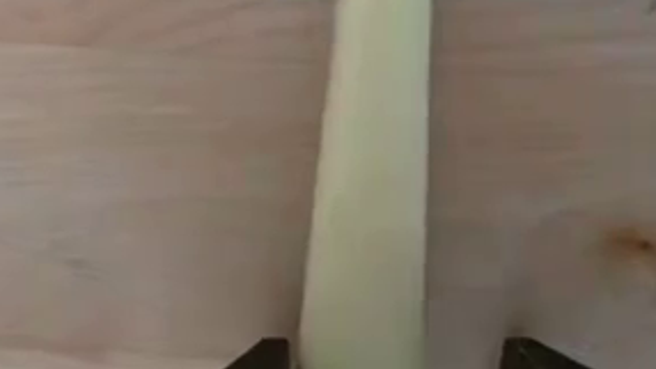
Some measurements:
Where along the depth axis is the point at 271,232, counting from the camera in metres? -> Approximately 0.103 m
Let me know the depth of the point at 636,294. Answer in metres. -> Approximately 0.098 m
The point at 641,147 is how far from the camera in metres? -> Approximately 0.093 m
